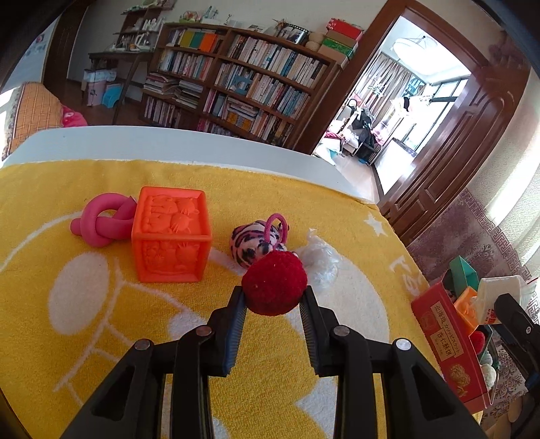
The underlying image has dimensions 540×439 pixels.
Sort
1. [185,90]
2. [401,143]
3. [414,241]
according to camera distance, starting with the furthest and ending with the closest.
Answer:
[401,143] > [185,90] > [414,241]

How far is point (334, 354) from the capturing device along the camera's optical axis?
7.0 centimetres

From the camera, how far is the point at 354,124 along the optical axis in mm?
3647

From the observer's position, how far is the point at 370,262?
276mm

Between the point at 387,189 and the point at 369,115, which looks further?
the point at 369,115

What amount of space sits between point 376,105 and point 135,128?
4.979 metres

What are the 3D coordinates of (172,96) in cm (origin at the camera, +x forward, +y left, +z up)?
(136.9, 89.7, 125.4)

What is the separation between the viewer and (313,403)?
4.66 inches

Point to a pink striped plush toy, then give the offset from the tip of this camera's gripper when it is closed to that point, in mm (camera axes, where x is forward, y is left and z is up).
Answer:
(258, 241), offset (24, 11, 32)

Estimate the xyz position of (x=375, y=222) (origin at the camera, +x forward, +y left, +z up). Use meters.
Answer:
(0.382, -0.206, 0.031)

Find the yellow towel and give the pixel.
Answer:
(101, 337)

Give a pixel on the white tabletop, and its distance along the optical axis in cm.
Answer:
[168, 145], 28.6 cm

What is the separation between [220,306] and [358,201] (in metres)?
0.354

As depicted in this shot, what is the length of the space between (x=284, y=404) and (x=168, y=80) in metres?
2.108

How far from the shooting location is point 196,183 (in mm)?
240

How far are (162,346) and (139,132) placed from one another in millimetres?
375

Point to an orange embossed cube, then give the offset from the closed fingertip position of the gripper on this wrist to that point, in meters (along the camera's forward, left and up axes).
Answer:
(171, 234), offset (-0.013, 0.063, 0.037)

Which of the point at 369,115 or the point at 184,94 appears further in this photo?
the point at 369,115

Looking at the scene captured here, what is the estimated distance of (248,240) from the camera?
0.503ft

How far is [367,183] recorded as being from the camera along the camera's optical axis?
10.656 ft

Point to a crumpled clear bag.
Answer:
(321, 258)

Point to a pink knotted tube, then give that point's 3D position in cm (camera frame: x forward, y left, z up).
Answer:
[101,224], at (12.3, 13.7, 1.1)

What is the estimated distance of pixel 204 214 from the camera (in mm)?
140
